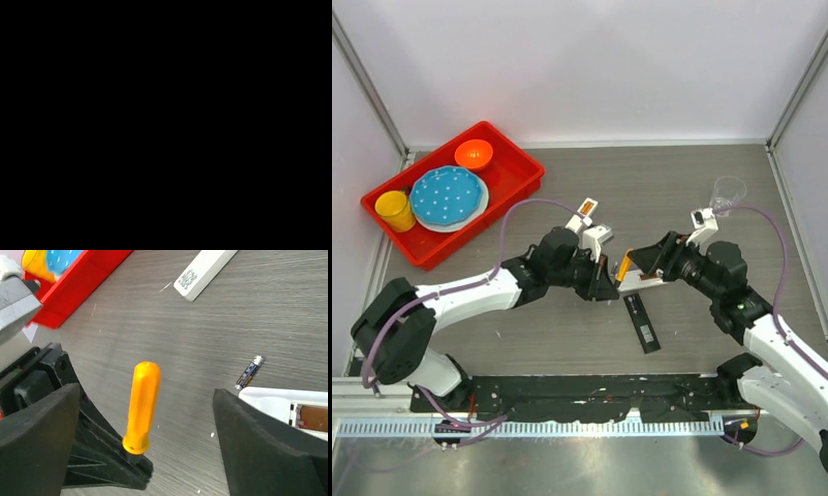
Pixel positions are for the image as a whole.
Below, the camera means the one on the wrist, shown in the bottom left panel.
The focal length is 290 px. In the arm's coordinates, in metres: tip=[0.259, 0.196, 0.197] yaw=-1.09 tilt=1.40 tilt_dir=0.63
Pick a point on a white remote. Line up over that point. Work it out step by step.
White remote: pixel (324, 415)
Spot straight below the gripper: (275, 440)
Error right in the picture ≈ 0.049 m
Error up in the picture ≈ 0.012 m
Picture right, in the arm's axes = (cos(yaw), sin(yaw)) = (cos(-1.09), sin(-1.09)) = (0.462, -0.887)
Picture up, in the arm's axes = (-sin(yaw), cos(yaw)) = (0.887, 0.462)
Move = error right × picture right + error up × picture up = 0.049 × (0.462, -0.887) + 0.012 × (0.887, 0.462) = (0.033, -0.038) m
New position = tip + move = (0.259, 0.196) + (0.033, -0.038) = (0.292, 0.158) m
Length of the move = √(0.033² + (-0.038)²) = 0.050 m
Lined up already (within 0.02 m)? 0.050 ≥ 0.02, so no
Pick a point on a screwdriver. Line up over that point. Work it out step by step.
Screwdriver: pixel (141, 407)
Spot straight below the gripper: (275, 440)
Error right in the picture ≈ -0.023 m
Error up in the picture ≈ 0.001 m
Picture right, in the arm's axes = (cos(yaw), sin(yaw)) = (cos(-1.09), sin(-1.09)) = (0.462, -0.887)
Picture up, in the arm's axes = (-sin(yaw), cos(yaw)) = (0.887, 0.462)
Move = error right × picture right + error up × picture up = -0.023 × (0.462, -0.887) + 0.001 × (0.887, 0.462) = (-0.010, 0.021) m
New position = tip + move = (0.259, 0.196) + (-0.010, 0.021) = (0.249, 0.217) m
Length of the move = √((-0.010)² + 0.021²) = 0.023 m
Lined up already (within 0.02 m)? 0.023 ≥ 0.02, so no
